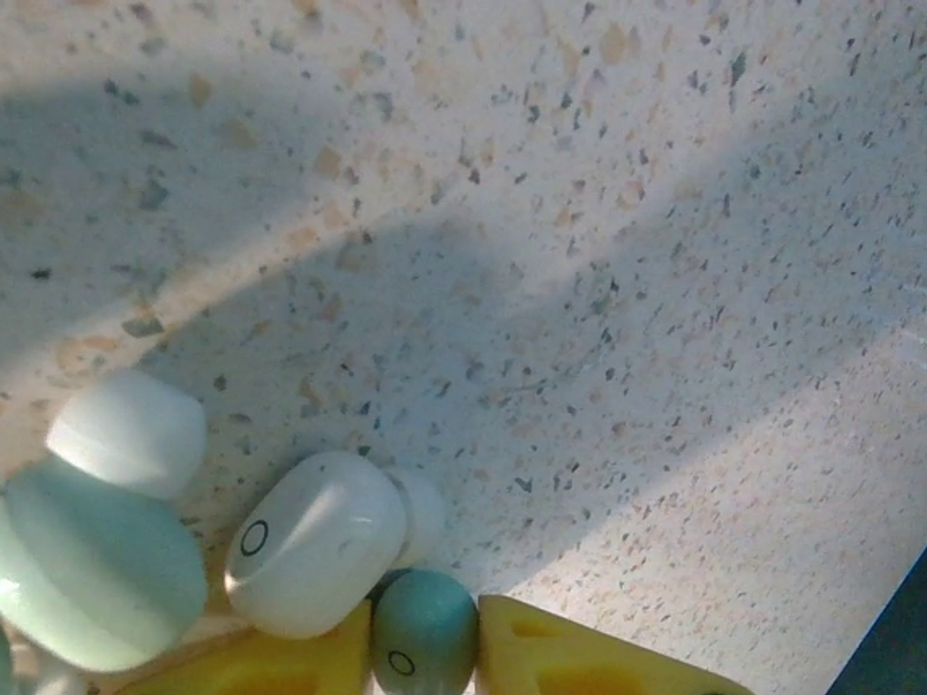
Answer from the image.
Held up as a printed transparency and seen from its reverse side, which side of the white earbud at (318, 543) would the pale green earbud at (86, 559) be on, left or right?
right
Which side edge of the frame is the white earbud at (318, 543) closest to: right or left?
left
Suppose the small teal earbud at (423, 637) leans over sideways onto the pale green earbud at (86, 559). Which side of the small teal earbud at (423, 637) should be propped, left or right, camera's view?
left
Is the claim 'the small teal earbud at (423, 637) is nearer the camera than the pale green earbud at (86, 559)' false?
yes
